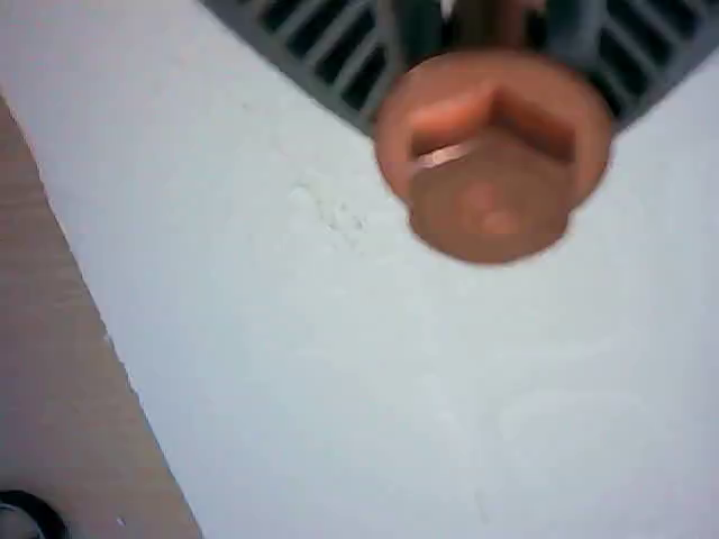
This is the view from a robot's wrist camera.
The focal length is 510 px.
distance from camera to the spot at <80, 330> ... 0.207 metres
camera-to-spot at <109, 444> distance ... 0.208 metres
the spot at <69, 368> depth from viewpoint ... 0.205 metres
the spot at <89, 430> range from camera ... 0.206 metres
